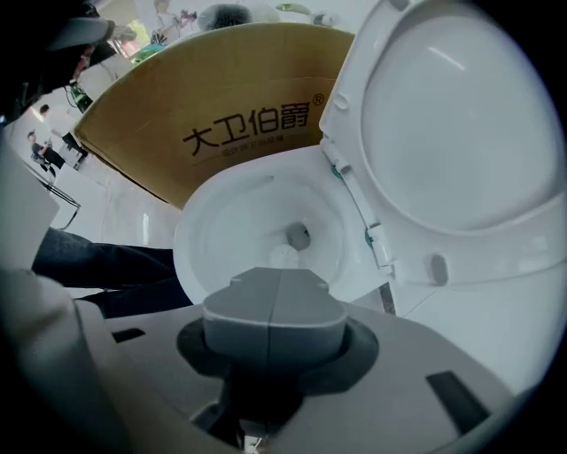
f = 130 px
Question: Say whether the point at column 173, row 195 is located less than 7 inches from the camera that shot this. Return a boolean.
Answer: False

Question: camera to the point at column 362, row 142 distance pls
Answer: Depth: 6.9 inches.

Question: The point at column 276, row 191 vs the point at column 292, row 164, which is nearer the lens?
Answer: The point at column 292, row 164, it seems.

Question: I want to know how far the point at column 357, row 219 is from the camera.
Answer: 10.0 inches, roughly.

Question: What's the range from the camera to the point at column 182, row 222?
Answer: 10.0 inches from the camera.

Question: camera to the point at column 178, row 277 distance pls
Answer: About 8.8 inches.

Question: How much is the distance from the point at column 178, row 277 to the point at column 182, row 222?
Answer: Just about 4.6 inches.

Question: What is the Euclidean distance between the point at column 362, row 142 and the point at column 292, row 164?
Answer: The distance is about 6.3 inches.

